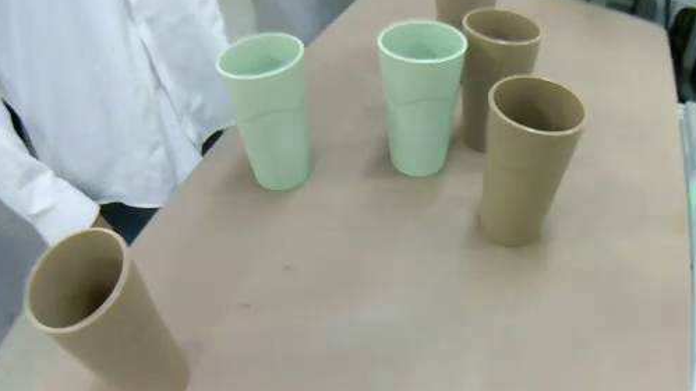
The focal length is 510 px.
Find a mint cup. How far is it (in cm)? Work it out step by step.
Pixel: (419, 95)
Edges: (385, 99), (456, 99)
Span in pixels = 456 - 385 = 71 px
Physical span ≈ 7.3 cm
Distance from the camera = focal length · physical span / span in pixels = 510 · 7.3 / 71 = 52.4 cm
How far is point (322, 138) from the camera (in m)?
0.625
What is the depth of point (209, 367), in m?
0.436
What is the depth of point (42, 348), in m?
1.409
